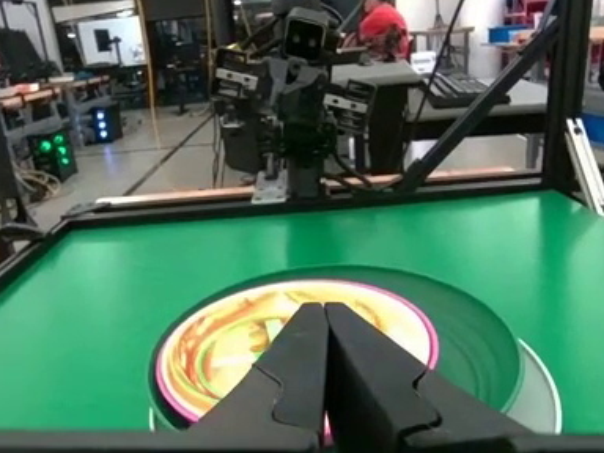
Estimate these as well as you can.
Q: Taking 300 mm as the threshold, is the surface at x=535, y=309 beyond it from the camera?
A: yes
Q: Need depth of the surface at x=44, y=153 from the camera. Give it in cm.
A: 442.9 cm
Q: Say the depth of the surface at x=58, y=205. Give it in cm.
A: 370.2 cm
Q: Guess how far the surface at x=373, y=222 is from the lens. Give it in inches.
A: 27.1 in
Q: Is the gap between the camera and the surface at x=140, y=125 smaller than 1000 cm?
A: yes
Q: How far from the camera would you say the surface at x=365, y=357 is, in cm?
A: 7.9 cm
